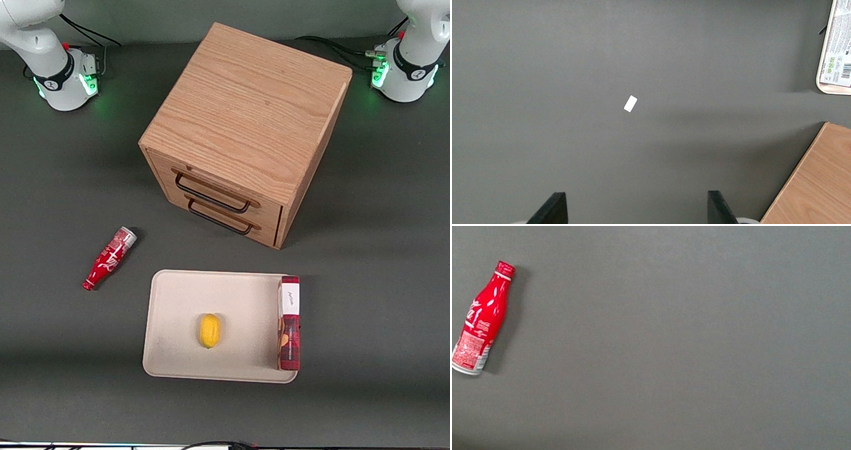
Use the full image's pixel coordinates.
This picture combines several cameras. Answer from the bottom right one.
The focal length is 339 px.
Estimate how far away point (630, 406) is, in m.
0.604
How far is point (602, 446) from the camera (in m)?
0.619
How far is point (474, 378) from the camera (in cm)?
59.3
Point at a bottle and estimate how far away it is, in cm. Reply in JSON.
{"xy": [482, 321], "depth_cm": 53.3}
